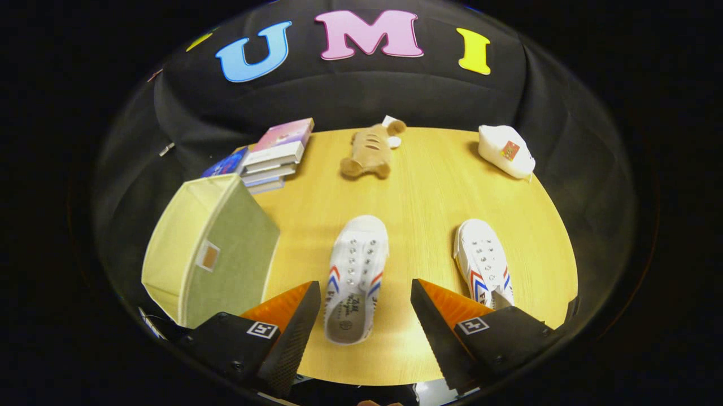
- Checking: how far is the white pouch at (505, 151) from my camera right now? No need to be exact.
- 34 cm
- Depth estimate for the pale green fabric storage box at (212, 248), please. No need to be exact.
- 17 cm
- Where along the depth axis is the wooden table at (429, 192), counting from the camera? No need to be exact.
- 39 cm
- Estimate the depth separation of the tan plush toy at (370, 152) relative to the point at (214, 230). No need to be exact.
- 23 cm
